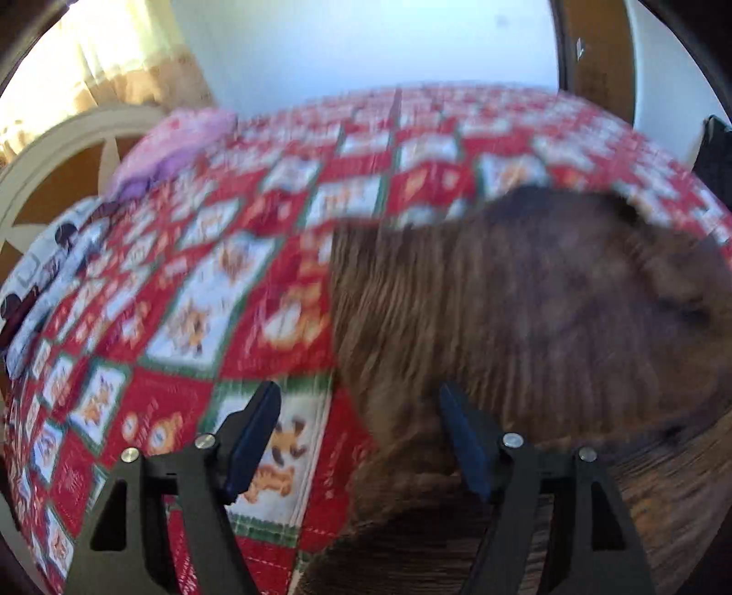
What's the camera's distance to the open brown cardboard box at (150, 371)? The camera can't see the open brown cardboard box from here.
Point to the sweater. (526, 321)
